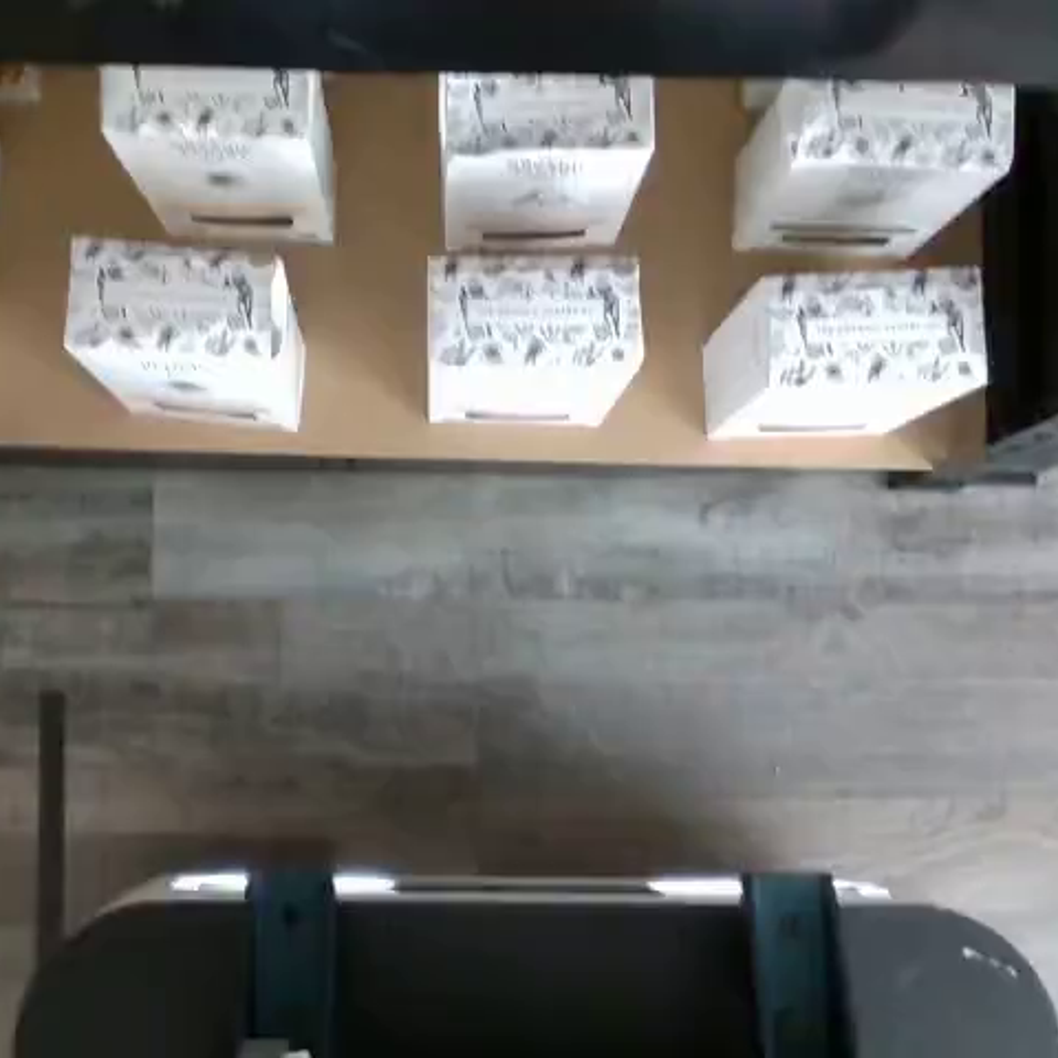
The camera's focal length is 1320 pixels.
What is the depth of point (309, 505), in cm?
101.4
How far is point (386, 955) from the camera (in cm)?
63.3
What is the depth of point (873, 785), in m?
0.984
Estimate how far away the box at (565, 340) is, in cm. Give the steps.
Physical size ≈ 12.2 cm
Endpoints: (428, 340), (642, 340)
Size in pixels = 642 − 428 = 214 px
Distance from the camera = focal length × physical size ÷ size in pixels = 1320 × 12.2 ÷ 214 = 75.3 cm
